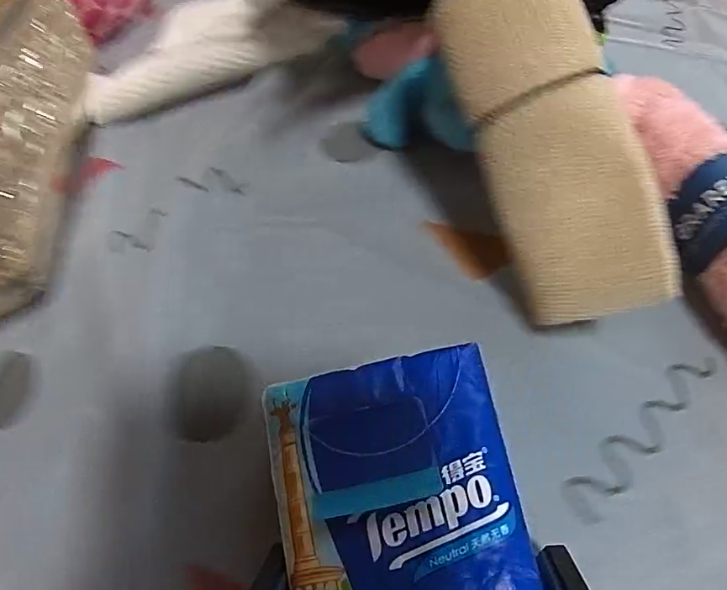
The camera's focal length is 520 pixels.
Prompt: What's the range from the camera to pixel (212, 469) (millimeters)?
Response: 136

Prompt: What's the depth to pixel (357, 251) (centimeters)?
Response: 17.4

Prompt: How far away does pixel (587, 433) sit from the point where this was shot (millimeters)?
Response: 130

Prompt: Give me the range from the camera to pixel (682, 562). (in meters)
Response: 0.104

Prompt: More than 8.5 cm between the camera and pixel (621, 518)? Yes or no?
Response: yes

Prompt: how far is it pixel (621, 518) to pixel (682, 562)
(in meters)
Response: 0.022

